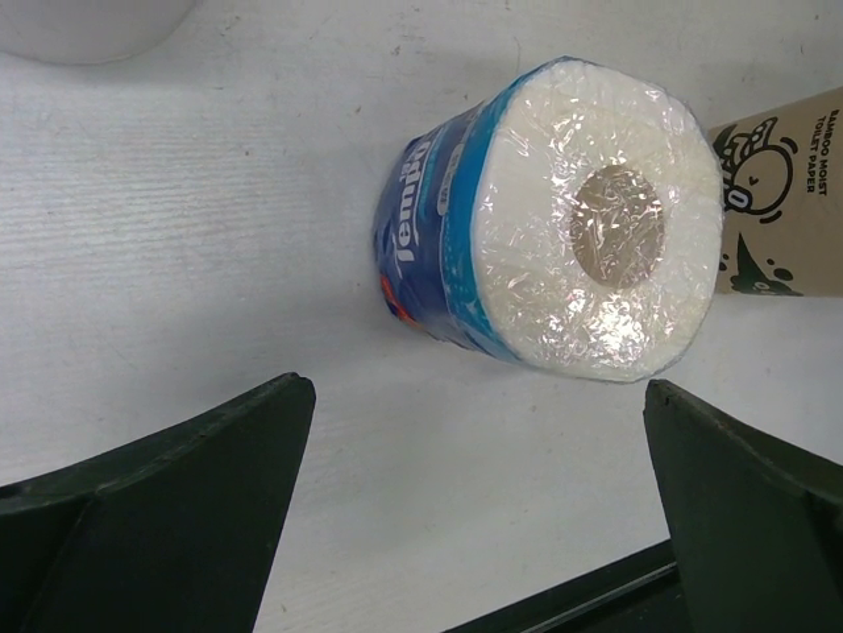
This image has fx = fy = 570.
[request] Which side edge of the image is the brown-paper-wrapped roll at (829, 230) not nearer to than the blue-and-white plastic-wrapped paper towel roll at (549, 223), right or left? Answer in JSON.
[reply] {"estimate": "left"}
[request] Which direction, left or right, would you tug the blue-and-white plastic-wrapped paper towel roll at (549, 223) to get it nearer the middle of the image? Answer in JSON.
[reply] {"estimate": "left"}
[request] If the image centre were the origin and the x-axis pointed left, would the brown-paper-wrapped roll at (829, 230)'s x value be negative or positive? Answer in JSON.
[reply] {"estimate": "negative"}
